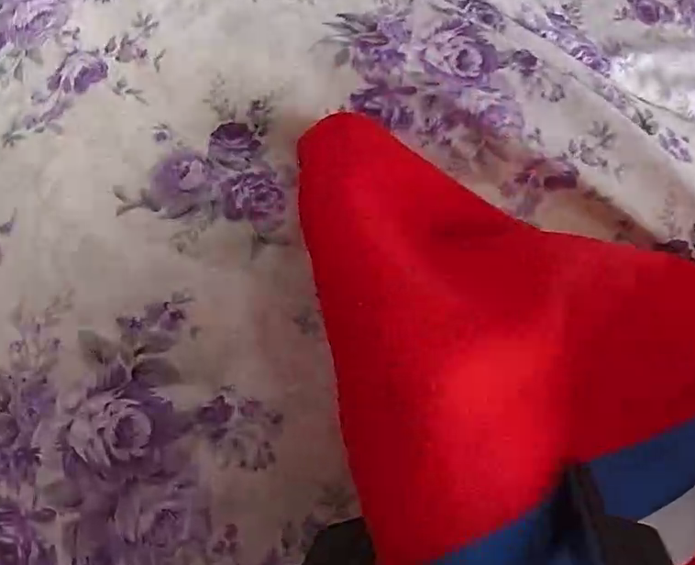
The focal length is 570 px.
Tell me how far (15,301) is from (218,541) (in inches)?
3.05

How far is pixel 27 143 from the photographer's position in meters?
0.146

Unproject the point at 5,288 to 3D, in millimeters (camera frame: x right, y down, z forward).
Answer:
(-90, -1, 127)

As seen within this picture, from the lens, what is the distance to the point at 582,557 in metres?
0.084

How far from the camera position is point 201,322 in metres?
0.140

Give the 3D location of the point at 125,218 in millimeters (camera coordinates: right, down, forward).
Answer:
(-62, -18, 146)

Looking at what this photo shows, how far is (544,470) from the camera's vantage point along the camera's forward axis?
0.344 ft

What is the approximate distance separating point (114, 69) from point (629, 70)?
0.194 m

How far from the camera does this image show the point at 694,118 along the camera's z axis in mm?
202

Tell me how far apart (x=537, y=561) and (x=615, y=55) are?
19.8 centimetres

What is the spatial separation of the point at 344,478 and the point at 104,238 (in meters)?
0.088

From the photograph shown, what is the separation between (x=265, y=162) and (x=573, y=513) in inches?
4.98

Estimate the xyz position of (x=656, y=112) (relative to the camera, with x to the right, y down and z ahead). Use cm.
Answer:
(12.1, -7.3, 19.8)

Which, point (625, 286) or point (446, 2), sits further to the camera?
point (446, 2)

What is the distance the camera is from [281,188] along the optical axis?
0.540ft

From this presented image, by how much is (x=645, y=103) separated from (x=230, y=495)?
206mm

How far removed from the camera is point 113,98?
0.521 ft

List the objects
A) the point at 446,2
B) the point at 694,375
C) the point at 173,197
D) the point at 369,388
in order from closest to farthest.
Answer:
the point at 369,388 < the point at 694,375 < the point at 173,197 < the point at 446,2

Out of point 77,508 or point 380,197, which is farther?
point 380,197

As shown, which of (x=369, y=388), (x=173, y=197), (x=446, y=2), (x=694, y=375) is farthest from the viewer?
(x=446, y=2)

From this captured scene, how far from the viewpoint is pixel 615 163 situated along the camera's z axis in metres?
0.181

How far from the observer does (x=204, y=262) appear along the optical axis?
148 mm

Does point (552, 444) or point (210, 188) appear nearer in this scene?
point (552, 444)
